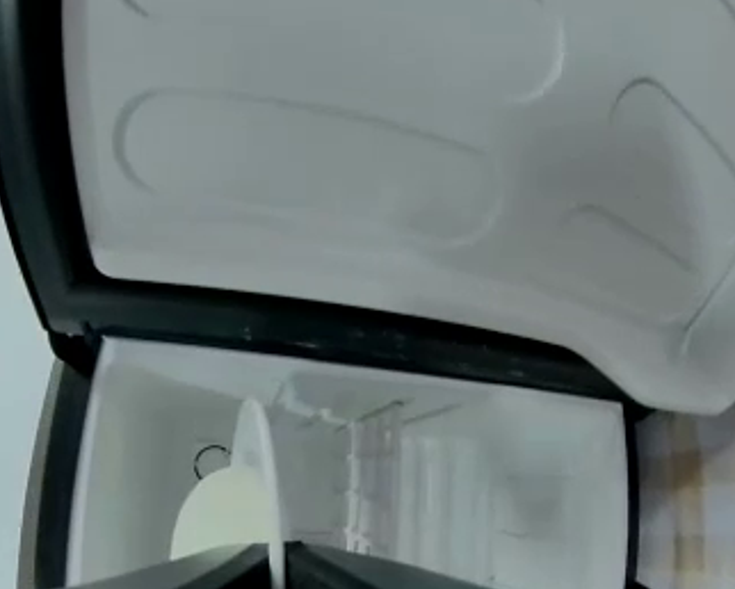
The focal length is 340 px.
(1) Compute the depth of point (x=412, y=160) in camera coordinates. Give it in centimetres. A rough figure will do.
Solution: Roughly 12 centimetres.
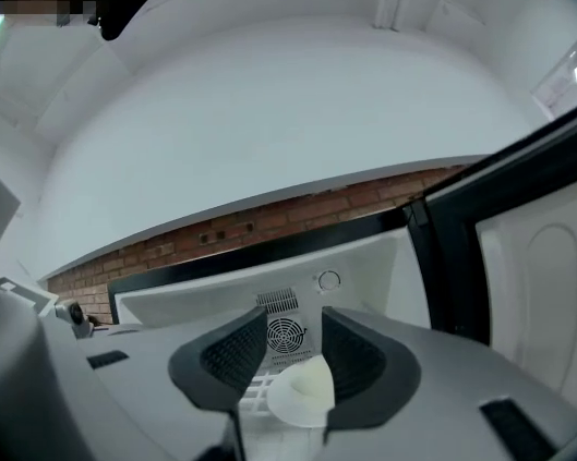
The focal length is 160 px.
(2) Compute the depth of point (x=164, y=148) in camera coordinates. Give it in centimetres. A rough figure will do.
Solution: Roughly 54 centimetres.
